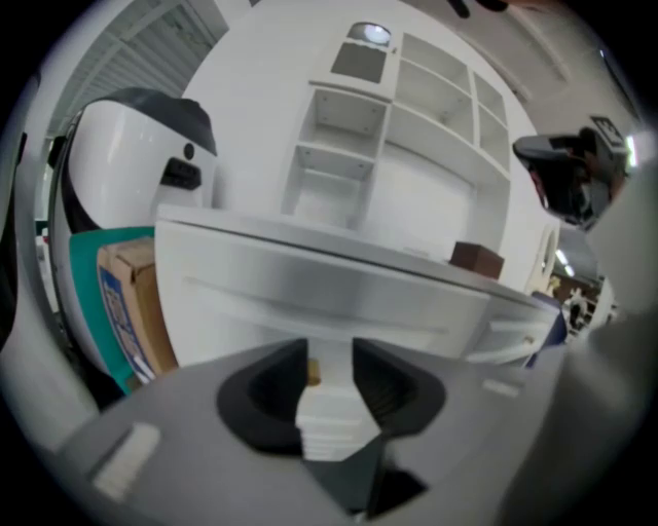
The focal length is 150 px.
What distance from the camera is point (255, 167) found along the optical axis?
0.608 meters

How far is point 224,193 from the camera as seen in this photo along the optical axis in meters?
0.632

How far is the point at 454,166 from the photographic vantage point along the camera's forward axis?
1.902 ft

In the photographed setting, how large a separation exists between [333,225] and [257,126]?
61.9 cm

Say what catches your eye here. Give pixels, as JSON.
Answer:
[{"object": "drawer", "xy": [307, 299]}]

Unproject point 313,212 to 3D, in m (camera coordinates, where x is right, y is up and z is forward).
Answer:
(-0.077, 0.231, 0.670)

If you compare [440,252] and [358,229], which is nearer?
[358,229]

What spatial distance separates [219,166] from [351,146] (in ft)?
2.125

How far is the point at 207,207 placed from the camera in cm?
46.9

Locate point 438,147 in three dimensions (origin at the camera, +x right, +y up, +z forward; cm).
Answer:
(47.2, 51.0, 49.9)

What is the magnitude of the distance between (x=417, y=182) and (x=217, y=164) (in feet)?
3.280

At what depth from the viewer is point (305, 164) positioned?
560 mm

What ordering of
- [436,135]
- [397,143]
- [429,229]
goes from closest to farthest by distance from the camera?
[436,135], [397,143], [429,229]

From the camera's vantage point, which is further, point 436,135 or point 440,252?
point 440,252

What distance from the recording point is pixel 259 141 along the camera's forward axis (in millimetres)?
576

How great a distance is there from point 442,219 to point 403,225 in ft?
0.785

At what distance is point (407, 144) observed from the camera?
56.7 centimetres

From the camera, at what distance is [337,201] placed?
2.175 ft
